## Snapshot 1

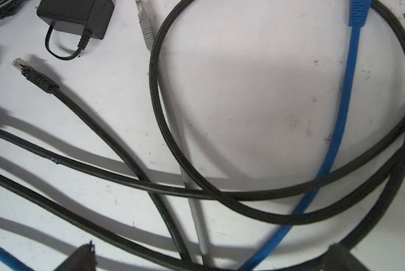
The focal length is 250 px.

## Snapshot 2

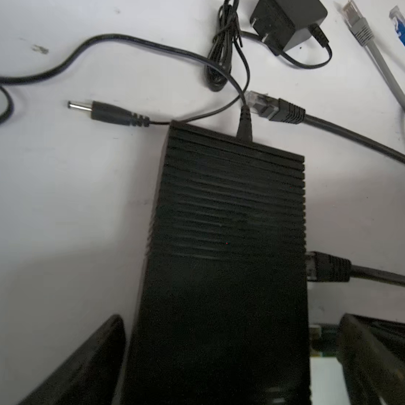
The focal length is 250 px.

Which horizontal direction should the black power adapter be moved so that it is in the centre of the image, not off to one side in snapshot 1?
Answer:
Right.
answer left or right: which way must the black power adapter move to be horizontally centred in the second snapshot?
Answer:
Left.
